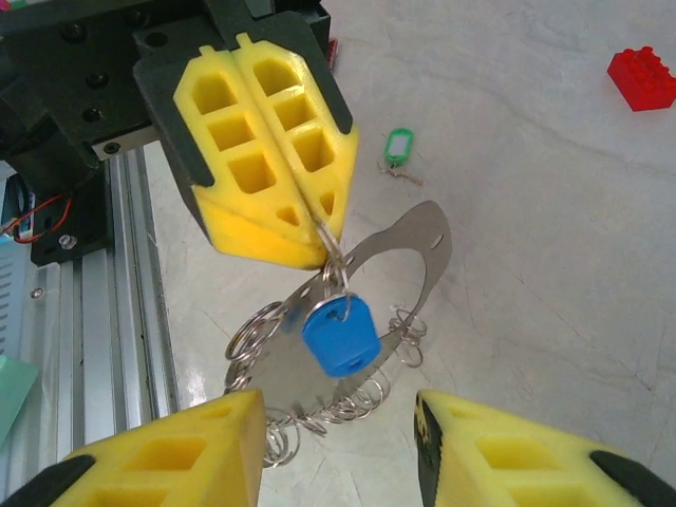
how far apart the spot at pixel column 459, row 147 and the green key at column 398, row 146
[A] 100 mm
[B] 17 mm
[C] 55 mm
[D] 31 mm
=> C
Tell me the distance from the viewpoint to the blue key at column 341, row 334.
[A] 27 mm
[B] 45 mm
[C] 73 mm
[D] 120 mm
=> D
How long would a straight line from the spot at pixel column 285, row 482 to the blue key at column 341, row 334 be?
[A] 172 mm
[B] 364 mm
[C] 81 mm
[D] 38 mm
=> A
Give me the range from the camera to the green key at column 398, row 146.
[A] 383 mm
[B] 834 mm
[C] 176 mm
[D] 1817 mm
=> A
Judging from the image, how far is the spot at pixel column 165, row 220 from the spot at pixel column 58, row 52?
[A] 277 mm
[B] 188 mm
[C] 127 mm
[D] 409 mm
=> A
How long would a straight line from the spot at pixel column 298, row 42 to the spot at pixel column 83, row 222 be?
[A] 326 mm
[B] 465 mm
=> A
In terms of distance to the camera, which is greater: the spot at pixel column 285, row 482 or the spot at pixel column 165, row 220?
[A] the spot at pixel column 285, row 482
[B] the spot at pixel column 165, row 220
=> B
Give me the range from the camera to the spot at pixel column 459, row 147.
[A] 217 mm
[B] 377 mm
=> B
